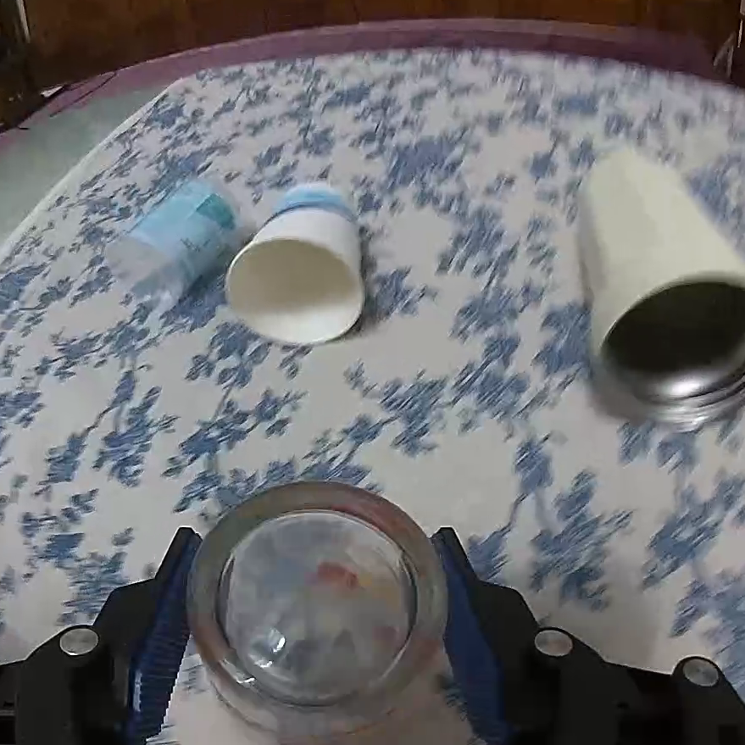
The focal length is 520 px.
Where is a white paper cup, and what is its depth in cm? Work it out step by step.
Location: (297, 289)
Edges: (258, 231), (360, 313)
Apparent size = √((360 − 258)² + (313 − 231)²) = 131 px
True size ≈ 6.7 cm
Distance from the camera = focal length × true size ÷ apparent size = 520 × 6.7 ÷ 131 = 26.6 cm
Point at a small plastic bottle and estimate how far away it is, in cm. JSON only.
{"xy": [188, 231], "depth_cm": 31.2}
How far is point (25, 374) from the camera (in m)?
0.343
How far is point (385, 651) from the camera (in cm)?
10.6
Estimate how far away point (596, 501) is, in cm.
20.2
